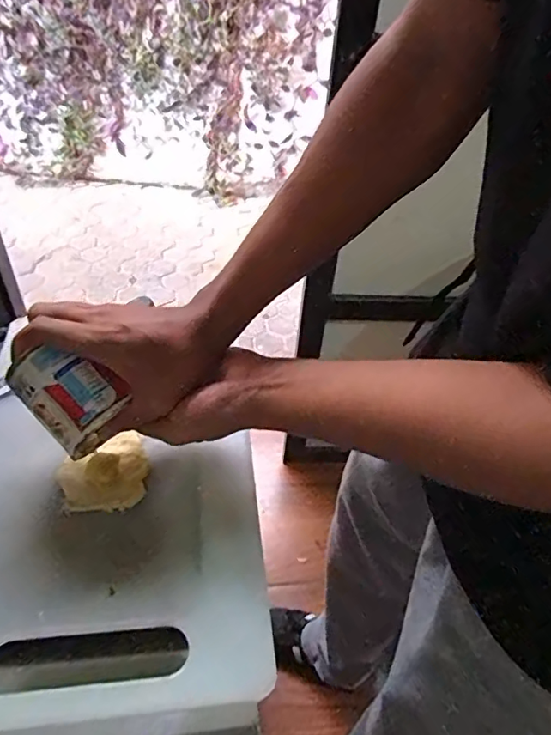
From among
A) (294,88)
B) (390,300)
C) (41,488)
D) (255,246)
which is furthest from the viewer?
(294,88)

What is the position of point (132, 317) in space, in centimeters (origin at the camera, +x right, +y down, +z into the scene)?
(-10.7, -3.8, 39.4)

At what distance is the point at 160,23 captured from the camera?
241.3 cm

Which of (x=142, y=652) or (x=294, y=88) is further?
(x=294, y=88)

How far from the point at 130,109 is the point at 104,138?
0.19m

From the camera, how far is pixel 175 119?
2566mm

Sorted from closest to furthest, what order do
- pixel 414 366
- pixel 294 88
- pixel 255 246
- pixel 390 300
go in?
1. pixel 414 366
2. pixel 255 246
3. pixel 390 300
4. pixel 294 88

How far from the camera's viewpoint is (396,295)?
41.60 inches

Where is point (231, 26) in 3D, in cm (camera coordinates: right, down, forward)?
(-20.2, -156.2, 241.0)

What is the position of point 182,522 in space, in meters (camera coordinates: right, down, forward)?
(-0.076, 0.127, 0.429)

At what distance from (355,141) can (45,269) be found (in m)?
2.05

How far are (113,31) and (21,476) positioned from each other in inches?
103.40

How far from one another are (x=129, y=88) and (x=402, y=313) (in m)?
2.13

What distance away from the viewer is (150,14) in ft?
7.90

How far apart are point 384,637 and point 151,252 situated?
184.6 centimetres

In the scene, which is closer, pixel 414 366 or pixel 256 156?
pixel 414 366

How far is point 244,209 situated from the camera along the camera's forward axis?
2575 mm

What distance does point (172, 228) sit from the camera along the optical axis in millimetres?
2390

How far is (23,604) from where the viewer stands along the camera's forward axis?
0.37 meters

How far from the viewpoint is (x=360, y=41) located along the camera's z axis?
730 mm

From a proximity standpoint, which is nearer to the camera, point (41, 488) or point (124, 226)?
point (41, 488)

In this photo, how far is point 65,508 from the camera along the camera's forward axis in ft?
1.40

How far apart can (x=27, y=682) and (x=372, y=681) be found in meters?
0.70
